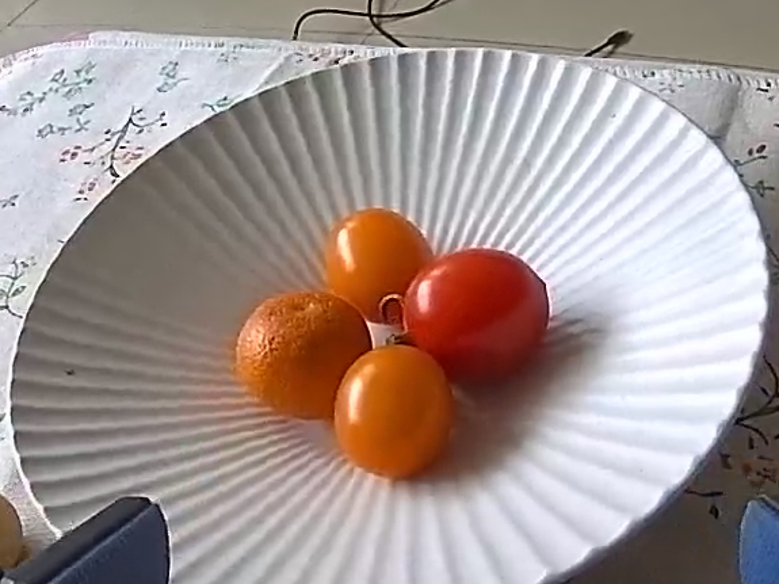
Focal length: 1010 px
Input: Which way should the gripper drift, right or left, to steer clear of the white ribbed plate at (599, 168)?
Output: Left.
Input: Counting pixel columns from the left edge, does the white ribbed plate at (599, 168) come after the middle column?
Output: Yes.
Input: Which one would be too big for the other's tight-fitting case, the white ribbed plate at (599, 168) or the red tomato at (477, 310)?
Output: The white ribbed plate.
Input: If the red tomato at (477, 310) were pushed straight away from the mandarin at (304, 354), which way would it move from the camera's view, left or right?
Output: Right.
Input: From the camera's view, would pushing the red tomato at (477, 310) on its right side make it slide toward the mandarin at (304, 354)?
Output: Yes.
